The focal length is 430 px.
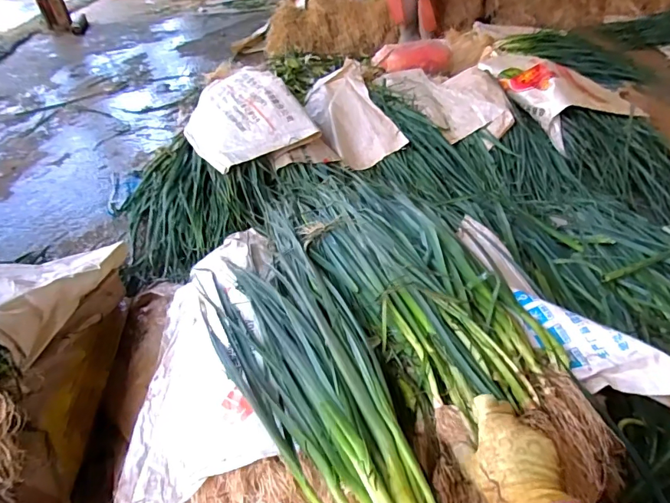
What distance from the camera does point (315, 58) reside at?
2062 millimetres

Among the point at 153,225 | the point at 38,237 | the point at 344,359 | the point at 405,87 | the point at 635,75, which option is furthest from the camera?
the point at 635,75

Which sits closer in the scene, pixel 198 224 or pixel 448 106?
pixel 198 224

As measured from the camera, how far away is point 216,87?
142.2cm

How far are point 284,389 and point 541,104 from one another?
131.5 centimetres

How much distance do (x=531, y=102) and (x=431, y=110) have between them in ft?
1.10

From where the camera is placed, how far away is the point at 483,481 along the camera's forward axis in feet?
1.41

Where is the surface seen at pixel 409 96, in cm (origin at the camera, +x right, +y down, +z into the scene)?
(26.9, -55.5, 154.9)

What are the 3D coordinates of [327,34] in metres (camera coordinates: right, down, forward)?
(-0.045, -1.345, 2.677)

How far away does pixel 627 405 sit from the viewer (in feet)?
2.31

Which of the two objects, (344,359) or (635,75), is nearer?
(344,359)

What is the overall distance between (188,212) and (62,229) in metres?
0.58

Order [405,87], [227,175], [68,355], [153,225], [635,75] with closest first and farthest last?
1. [68,355]
2. [227,175]
3. [153,225]
4. [405,87]
5. [635,75]

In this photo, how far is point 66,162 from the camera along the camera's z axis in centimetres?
184.6

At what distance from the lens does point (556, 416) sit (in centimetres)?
52.3

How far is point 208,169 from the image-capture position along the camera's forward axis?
3.942ft

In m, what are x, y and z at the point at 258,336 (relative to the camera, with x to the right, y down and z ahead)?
(-0.121, 0.135, 0.682)

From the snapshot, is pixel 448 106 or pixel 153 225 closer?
pixel 153 225

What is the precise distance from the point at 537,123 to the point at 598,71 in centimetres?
85.5

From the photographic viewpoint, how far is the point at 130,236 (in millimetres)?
1274

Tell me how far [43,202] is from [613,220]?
1876 mm

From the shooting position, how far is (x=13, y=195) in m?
1.66

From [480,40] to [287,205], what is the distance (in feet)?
5.30
